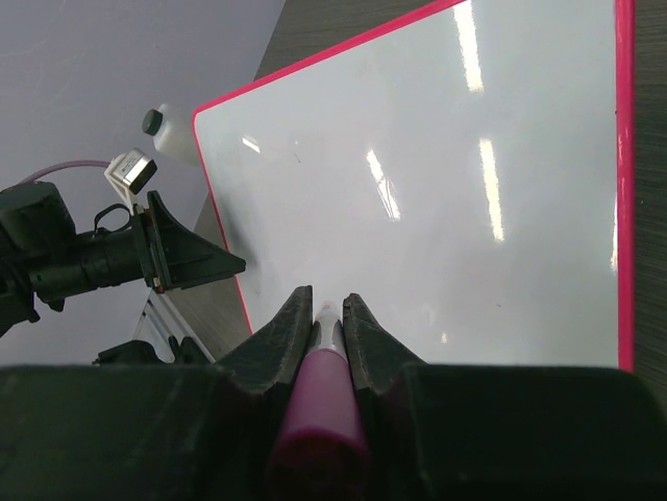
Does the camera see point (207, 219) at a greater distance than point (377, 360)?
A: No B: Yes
B
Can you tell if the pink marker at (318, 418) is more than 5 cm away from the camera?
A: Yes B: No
A
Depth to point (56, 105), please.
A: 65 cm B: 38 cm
A
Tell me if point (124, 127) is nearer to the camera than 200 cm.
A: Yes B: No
A
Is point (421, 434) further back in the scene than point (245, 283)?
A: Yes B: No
B
